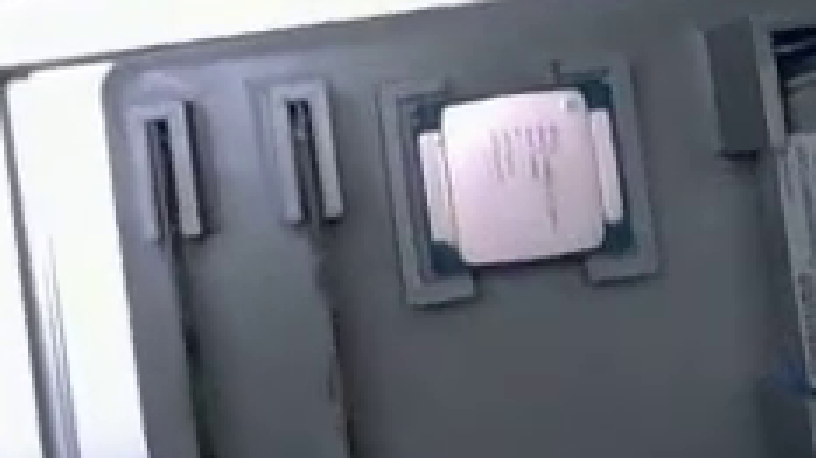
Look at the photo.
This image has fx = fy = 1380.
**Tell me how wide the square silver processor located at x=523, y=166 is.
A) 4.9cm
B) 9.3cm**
A

